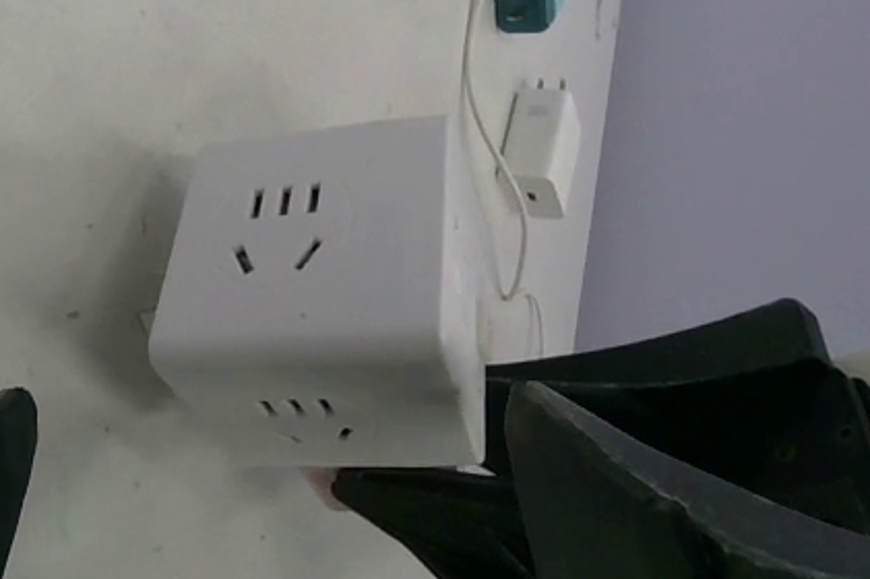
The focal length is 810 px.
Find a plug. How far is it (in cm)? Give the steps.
Pixel: (540, 149)
Endpoints: (530, 216), (551, 89)
Apparent size = √((551 - 530)² + (216 - 89)²) = 129 px
Real size ≈ 7.3 cm
Depth = focal length · real size / apparent size = 810 · 7.3 / 129 = 45.8 cm
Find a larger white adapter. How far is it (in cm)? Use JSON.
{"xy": [315, 325], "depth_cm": 14.7}
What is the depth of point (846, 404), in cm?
19.6
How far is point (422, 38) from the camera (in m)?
0.332
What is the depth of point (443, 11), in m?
0.347
